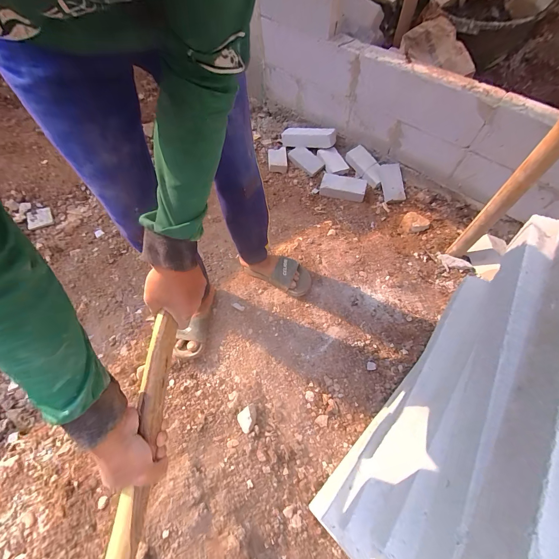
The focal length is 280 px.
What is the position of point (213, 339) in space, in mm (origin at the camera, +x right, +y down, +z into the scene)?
(-215, 196, 923)

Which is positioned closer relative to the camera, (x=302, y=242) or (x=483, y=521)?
(x=483, y=521)

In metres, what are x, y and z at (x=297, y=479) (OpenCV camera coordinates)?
(0.047, 0.507, 0.716)

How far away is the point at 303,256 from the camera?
3.448ft

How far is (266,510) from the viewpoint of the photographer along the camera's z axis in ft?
2.164

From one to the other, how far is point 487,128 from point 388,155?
46.8cm

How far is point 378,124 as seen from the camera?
1426 mm

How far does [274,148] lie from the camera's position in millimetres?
1729

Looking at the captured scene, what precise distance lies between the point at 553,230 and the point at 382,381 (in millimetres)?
548

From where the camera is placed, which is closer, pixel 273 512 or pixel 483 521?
pixel 483 521

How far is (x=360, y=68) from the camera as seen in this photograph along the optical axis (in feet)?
4.239

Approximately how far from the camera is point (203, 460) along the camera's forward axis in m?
0.697

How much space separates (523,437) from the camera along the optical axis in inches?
10.81

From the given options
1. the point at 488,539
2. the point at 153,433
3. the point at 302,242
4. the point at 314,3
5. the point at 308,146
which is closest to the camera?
the point at 488,539

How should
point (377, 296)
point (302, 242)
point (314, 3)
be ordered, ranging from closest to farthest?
point (377, 296)
point (302, 242)
point (314, 3)

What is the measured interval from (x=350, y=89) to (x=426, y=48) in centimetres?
45.5

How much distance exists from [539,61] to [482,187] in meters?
0.781

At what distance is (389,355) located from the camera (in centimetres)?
87.5

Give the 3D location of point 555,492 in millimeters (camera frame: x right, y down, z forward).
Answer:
(209, 162, 215)

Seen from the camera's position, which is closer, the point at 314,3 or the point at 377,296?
the point at 377,296

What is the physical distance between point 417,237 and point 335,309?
0.674m

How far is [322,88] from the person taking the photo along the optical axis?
1.505 metres

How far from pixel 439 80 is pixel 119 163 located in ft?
4.234
